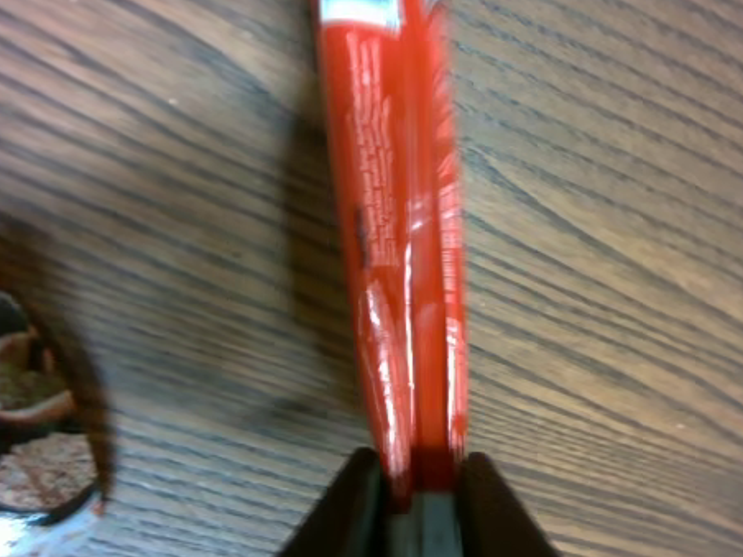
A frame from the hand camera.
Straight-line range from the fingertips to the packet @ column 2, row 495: 75 mm.
